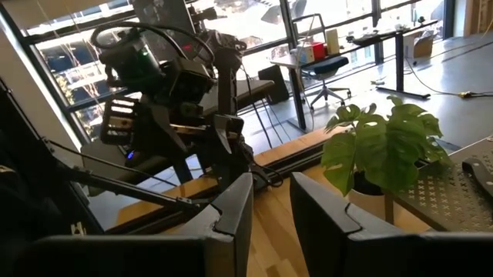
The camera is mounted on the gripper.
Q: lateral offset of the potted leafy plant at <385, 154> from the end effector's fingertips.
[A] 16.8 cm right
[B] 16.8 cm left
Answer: [A] 16.8 cm right
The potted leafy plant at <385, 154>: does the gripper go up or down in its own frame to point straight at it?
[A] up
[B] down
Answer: [B] down
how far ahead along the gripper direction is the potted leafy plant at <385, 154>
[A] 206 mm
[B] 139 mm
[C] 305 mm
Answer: [A] 206 mm
